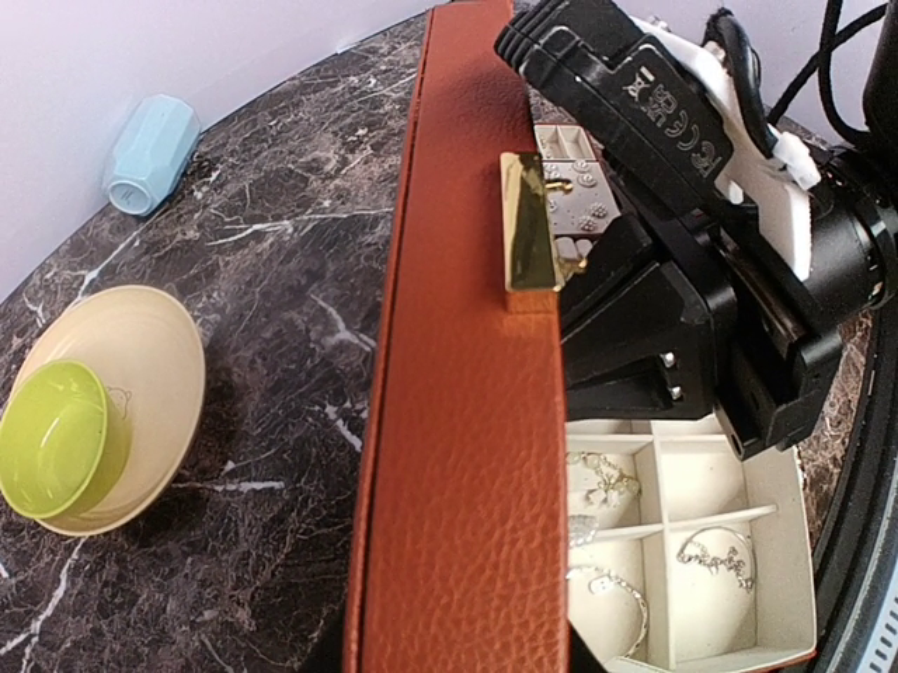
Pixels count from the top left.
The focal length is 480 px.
I need to know whether the reddish-brown case near <456, 582> is less than 8 cm from the hand's fingertips.
Answer:
Yes.
I need to know whether the green bowl near <63, 431> is less than 10 cm from the hand's fingertips.
Answer:
No.
